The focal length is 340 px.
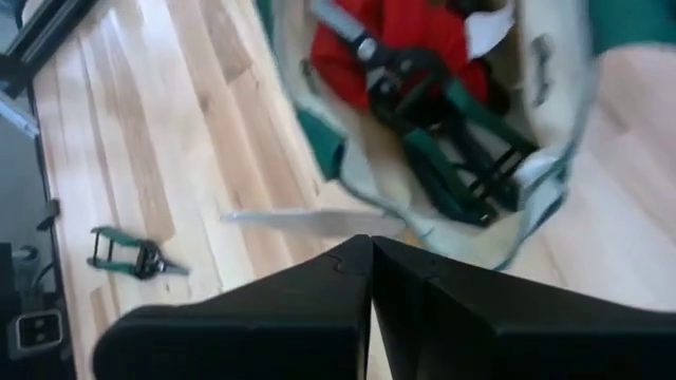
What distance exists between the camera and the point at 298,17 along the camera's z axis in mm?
172

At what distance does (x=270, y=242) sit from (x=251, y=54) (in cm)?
19.7

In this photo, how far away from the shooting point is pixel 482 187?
0.22m

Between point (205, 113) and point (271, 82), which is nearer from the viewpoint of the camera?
point (271, 82)

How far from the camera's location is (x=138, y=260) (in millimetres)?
395

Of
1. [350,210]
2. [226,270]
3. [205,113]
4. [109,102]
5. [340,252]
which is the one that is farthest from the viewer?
[109,102]

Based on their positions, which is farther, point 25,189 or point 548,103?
point 25,189

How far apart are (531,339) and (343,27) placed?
0.17 m

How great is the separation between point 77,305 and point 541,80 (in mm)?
568

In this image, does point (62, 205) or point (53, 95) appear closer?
point (62, 205)

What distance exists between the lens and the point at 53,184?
1.692 ft

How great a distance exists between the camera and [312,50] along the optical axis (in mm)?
180

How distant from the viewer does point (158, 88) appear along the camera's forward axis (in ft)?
1.39

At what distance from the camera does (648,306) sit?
197 mm

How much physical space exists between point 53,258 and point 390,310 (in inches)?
23.54

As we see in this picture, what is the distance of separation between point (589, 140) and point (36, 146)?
0.73m

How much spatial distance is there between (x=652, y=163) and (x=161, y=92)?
473mm

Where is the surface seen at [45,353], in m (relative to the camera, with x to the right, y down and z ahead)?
(-0.369, 0.204, 0.430)

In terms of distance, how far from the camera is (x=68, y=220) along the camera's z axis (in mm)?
487

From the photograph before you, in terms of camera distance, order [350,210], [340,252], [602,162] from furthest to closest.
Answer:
[350,210]
[602,162]
[340,252]

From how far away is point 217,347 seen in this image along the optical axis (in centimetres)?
3.4

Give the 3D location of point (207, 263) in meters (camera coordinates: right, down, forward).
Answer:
(-0.136, 0.075, 0.356)

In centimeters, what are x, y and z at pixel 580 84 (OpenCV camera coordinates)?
(8.5, -3.8, 12.0)
